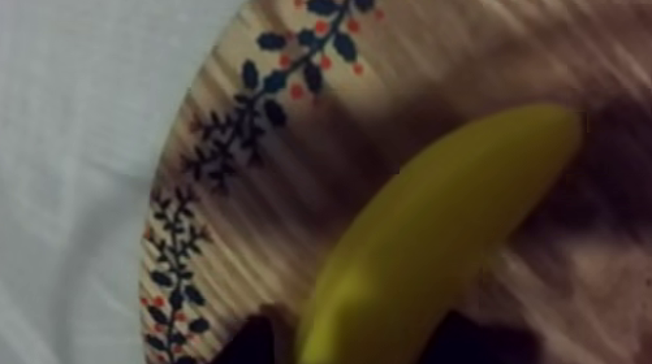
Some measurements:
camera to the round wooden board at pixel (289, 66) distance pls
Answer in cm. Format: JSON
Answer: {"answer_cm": 13.9}
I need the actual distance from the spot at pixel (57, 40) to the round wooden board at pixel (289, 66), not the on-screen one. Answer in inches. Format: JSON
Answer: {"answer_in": 4.1}
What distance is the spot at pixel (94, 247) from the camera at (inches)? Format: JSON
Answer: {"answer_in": 7.3}
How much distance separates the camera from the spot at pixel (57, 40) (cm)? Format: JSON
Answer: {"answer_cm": 17.3}
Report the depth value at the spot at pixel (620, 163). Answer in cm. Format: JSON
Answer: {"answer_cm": 11.6}
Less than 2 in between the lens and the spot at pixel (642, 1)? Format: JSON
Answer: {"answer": false}
